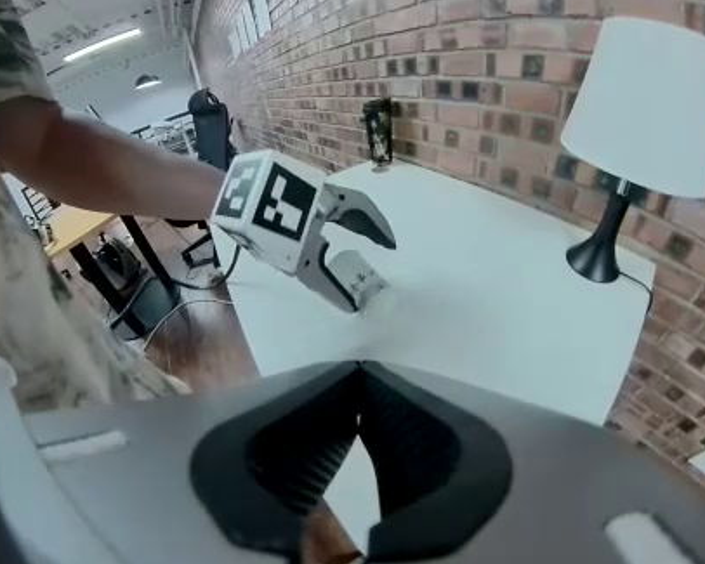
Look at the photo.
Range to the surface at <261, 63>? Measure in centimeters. 129.8
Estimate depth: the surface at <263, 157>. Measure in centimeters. 18.0
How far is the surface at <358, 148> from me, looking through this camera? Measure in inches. 36.8
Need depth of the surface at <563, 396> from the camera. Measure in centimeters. 24.0
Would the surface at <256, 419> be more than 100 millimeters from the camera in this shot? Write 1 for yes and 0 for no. 0
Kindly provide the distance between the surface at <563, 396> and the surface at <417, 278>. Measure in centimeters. 25.5
